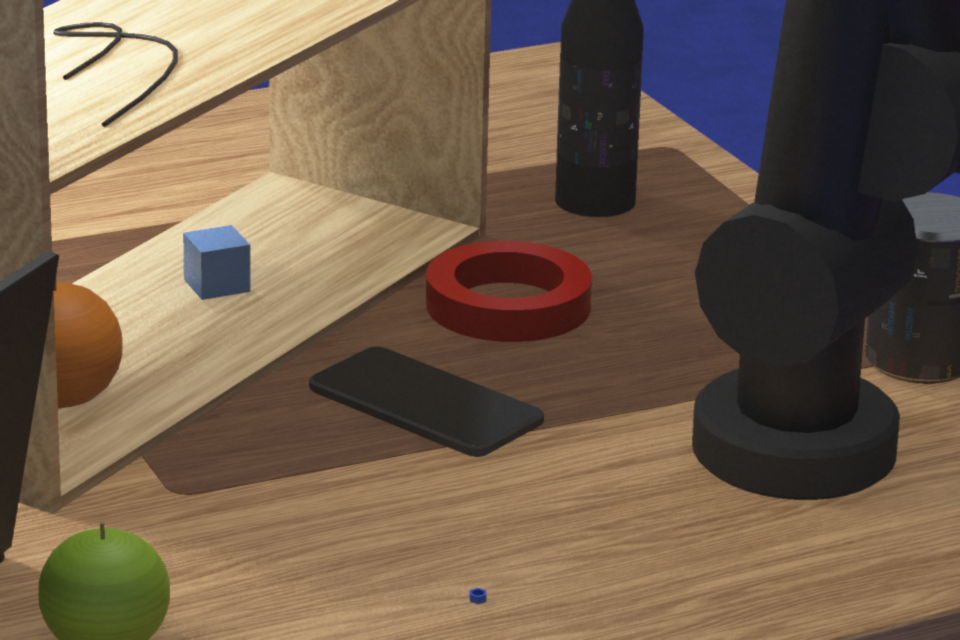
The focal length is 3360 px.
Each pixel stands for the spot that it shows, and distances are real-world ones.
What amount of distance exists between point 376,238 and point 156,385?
0.908ft

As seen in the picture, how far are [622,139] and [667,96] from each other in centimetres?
251.0

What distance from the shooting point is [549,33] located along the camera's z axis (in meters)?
5.166

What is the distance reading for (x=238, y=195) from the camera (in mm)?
2466

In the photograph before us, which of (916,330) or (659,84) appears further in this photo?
(659,84)

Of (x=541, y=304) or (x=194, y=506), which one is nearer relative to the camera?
(x=194, y=506)

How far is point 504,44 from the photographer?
5.119 m

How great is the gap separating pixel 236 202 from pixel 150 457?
1.266 ft

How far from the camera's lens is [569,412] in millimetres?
2180

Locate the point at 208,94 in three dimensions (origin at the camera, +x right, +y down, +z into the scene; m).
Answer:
(-0.169, -0.140, 2.085)

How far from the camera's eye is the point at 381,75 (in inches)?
95.24

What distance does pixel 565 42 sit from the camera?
242.4cm

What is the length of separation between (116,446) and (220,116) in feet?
1.884

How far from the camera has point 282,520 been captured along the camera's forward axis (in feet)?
6.700

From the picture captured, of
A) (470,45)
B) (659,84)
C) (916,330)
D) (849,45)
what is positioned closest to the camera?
(849,45)

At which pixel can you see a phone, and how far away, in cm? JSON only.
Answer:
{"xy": [427, 401], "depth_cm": 217.1}

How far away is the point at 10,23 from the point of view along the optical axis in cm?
191.5

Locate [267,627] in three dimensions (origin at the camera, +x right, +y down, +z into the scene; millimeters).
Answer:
(-122, 177, 1928)
